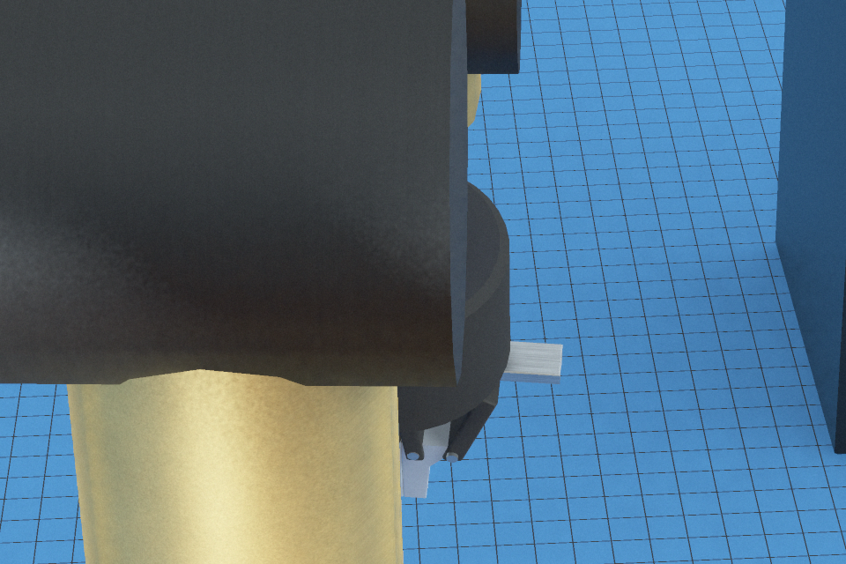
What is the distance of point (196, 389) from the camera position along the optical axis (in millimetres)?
542

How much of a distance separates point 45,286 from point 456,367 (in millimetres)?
78

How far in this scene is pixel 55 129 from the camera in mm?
514

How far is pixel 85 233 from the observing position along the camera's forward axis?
1.693ft

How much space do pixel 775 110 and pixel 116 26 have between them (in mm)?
2779

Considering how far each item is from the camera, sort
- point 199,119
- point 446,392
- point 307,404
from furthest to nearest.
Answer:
point 446,392
point 307,404
point 199,119

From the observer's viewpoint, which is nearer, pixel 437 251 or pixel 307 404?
pixel 437 251

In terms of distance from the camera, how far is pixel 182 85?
1.685ft

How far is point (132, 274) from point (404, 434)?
60.7cm

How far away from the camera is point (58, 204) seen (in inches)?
20.26

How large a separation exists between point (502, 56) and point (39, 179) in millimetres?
422

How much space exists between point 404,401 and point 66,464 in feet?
5.496

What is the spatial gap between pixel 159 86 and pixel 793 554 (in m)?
2.089

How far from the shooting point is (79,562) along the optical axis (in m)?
2.566

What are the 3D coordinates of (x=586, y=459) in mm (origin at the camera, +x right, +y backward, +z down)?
(149, -2684, 162)

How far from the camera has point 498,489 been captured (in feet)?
8.683

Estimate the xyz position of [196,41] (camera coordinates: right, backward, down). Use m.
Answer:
(-0.040, -0.517, -0.042)

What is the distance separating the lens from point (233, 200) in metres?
0.513

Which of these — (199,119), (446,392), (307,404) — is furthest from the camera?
(446,392)

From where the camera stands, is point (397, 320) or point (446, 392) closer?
point (397, 320)

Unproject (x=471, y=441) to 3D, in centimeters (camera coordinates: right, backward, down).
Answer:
(1.8, -112.2, 6.1)

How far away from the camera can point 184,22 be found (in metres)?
0.520
